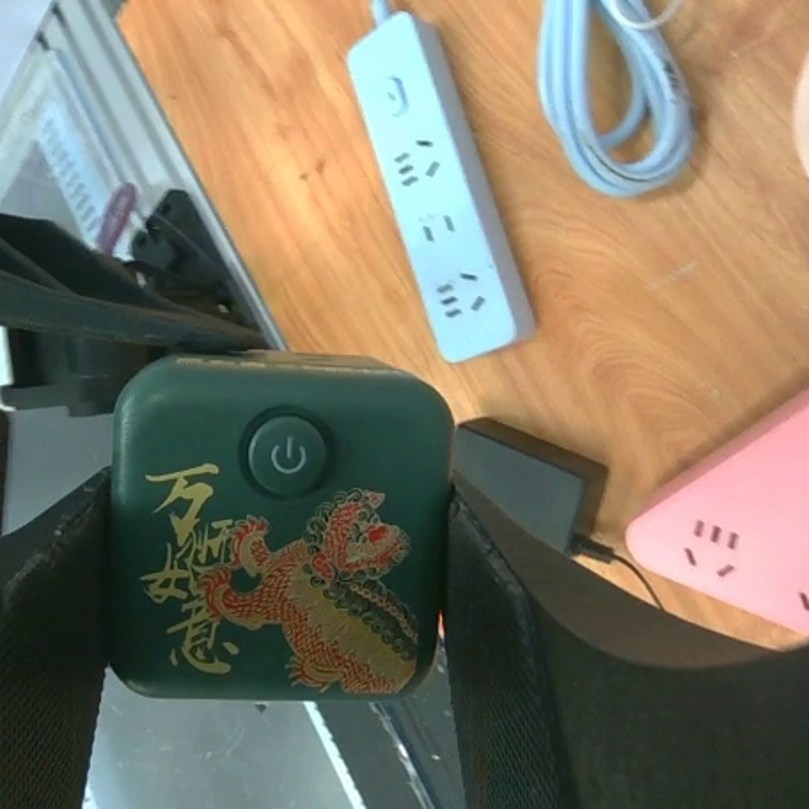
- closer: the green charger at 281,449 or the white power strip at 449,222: The green charger.
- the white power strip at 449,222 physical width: 4.7 cm.
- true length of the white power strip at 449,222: 17.4 cm.
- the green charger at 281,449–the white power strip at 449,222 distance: 27.3 cm.
